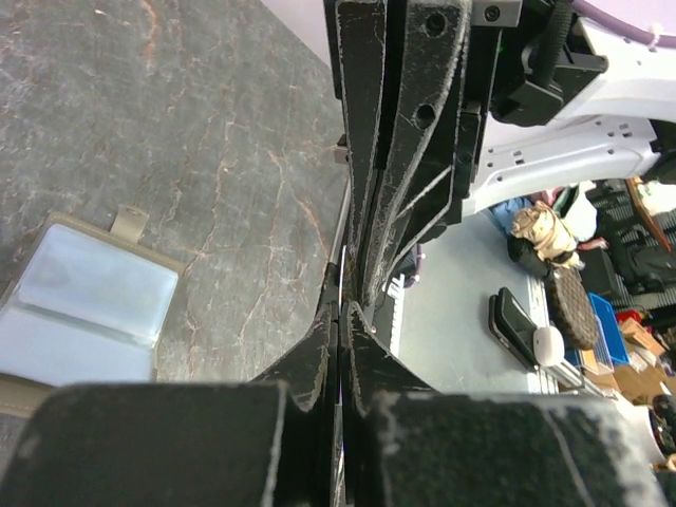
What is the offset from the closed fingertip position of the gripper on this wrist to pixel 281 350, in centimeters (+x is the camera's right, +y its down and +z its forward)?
(-5.9, 7.3, 25.2)

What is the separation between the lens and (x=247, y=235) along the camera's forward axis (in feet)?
1.384

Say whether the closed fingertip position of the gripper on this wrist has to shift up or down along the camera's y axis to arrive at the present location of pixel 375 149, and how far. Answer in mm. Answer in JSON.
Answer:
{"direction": "up", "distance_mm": 64}

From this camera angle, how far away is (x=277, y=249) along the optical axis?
1.451 ft

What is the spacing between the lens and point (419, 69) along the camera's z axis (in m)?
0.159

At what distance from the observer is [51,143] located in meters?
0.320

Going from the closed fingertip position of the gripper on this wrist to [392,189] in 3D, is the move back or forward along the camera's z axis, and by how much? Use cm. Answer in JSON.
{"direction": "forward", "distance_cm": 2.1}

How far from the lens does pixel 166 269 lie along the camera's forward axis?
338 millimetres

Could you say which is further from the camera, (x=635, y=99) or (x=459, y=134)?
(x=635, y=99)

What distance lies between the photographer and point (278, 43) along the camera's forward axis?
574mm

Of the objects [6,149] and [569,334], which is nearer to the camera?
[6,149]

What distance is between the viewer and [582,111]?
31.1 cm

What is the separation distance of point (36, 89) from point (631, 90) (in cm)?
45.8

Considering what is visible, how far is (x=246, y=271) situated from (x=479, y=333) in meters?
0.426

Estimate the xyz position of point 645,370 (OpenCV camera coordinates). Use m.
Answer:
(1.466, 0.562, 1.991)

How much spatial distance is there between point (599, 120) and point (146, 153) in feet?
1.464

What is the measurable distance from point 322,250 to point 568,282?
29.80 inches

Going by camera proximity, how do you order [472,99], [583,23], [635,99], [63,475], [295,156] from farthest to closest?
[295,156] → [635,99] → [583,23] → [472,99] → [63,475]

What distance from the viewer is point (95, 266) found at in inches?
11.81

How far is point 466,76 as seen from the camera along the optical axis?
7.48 inches

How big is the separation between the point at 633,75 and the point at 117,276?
0.400 m

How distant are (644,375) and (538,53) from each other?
2256 mm

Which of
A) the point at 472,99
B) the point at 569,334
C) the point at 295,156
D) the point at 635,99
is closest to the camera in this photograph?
the point at 472,99

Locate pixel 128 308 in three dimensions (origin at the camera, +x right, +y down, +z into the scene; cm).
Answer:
(-16.0, 4.0, 30.5)

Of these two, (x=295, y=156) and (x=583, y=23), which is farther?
(x=295, y=156)

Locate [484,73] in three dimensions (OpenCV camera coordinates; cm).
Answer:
(6.3, -8.2, 18.5)

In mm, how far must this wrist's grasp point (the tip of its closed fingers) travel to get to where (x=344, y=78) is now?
95
